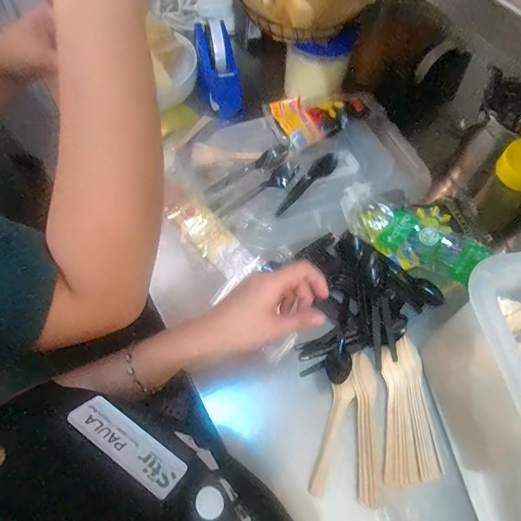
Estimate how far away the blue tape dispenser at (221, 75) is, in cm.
62.8
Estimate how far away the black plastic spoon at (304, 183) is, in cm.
54.2
